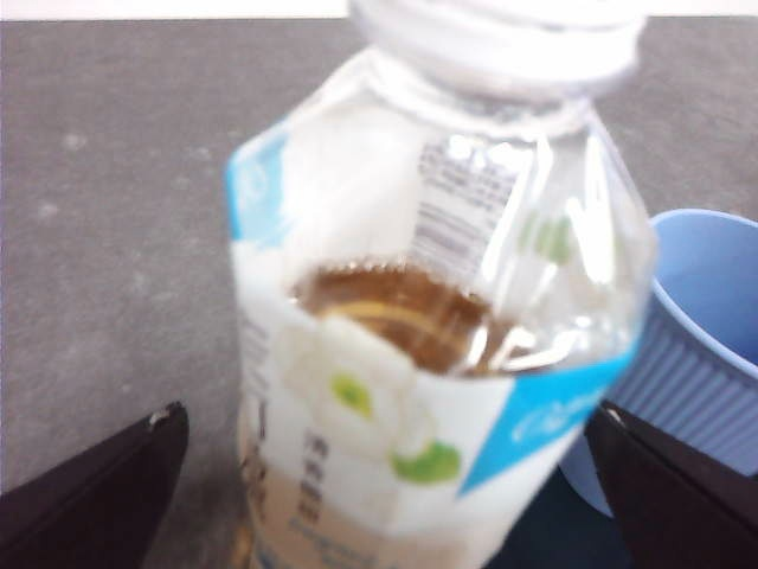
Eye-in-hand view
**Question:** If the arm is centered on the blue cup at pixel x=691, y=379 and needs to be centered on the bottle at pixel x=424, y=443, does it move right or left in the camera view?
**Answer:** left

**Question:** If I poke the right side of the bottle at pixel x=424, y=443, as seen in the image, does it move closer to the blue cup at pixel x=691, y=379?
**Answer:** no

